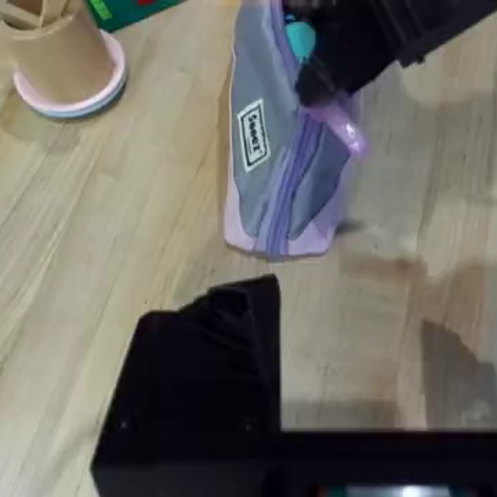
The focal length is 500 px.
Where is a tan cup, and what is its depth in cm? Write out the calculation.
Location: (58, 50)
Endpoints: (20, 70), (103, 39)
Apparent size = sqrt((103 - 20)**2 + (70 - 39)**2) = 89 px
Actual size ~ 5.8 cm
Distance from the camera = focal length * actual size / apparent size = 500 * 5.8 / 89 = 32.6 cm
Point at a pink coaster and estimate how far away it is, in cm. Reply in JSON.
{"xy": [50, 108], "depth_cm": 35.1}
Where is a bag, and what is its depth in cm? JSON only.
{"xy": [289, 156], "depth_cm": 26.0}
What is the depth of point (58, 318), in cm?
31.0
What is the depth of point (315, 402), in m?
0.292
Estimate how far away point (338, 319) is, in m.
0.311
